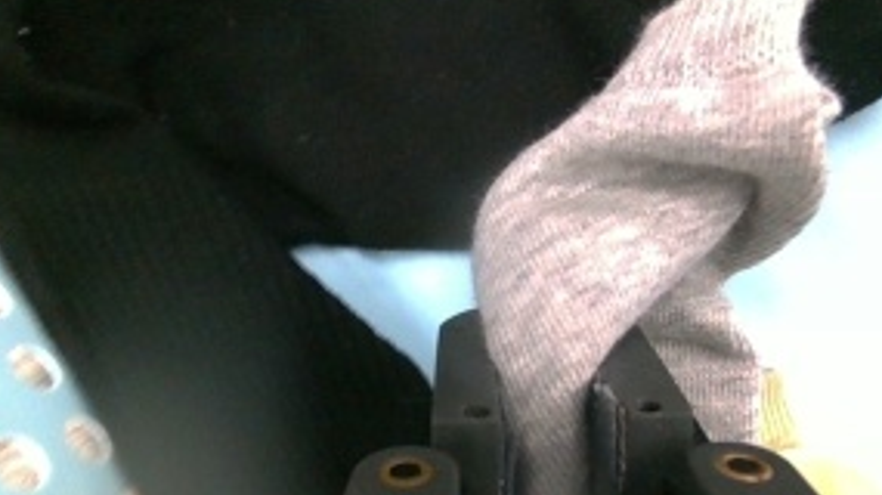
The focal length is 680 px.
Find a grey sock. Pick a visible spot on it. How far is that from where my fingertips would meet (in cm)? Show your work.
Where the fingertips would meet: pixel (525, 363), depth ≈ 11.2 cm
Grey sock: pixel (666, 190), depth ≈ 9.1 cm
Ahead = object depth - fingertip depth = 9.1 - 11.2 = -2.1 cm
Right of the fingertips ≈ 1.7 cm
Down from the fingertips ≈ -2.5 cm
Total distance = sqrt(ahead^2 + right^2 + down^2) = sqrt((-2.1)^2 + 1.7^2 + (-2.5)^2) = 3.7 cm
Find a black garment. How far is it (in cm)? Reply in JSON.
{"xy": [205, 109], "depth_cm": 15.3}
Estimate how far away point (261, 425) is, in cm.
13.3
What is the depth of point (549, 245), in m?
0.094
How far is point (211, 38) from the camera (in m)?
0.153
